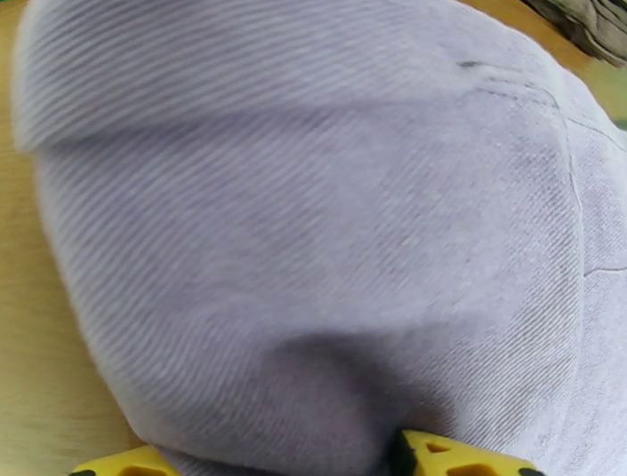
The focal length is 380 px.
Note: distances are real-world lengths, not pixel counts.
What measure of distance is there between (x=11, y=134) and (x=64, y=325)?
0.06m

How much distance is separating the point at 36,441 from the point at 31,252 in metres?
0.06

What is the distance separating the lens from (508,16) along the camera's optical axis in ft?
0.41

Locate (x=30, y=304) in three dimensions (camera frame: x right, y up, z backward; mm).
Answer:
(-76, -16, -76)

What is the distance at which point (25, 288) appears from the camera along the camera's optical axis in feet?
0.25

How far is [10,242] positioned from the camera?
75mm

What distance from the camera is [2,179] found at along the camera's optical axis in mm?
75

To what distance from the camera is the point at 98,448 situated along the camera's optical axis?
7.7 cm

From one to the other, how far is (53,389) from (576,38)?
0.26 meters

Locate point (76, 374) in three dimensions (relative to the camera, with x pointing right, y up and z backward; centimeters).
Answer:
(-6.3, -3.5, -7.8)

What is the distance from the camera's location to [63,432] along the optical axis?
0.244ft

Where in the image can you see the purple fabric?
[329, 226]

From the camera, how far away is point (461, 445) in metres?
0.07

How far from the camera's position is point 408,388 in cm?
8.2

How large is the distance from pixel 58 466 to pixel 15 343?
3.9 centimetres
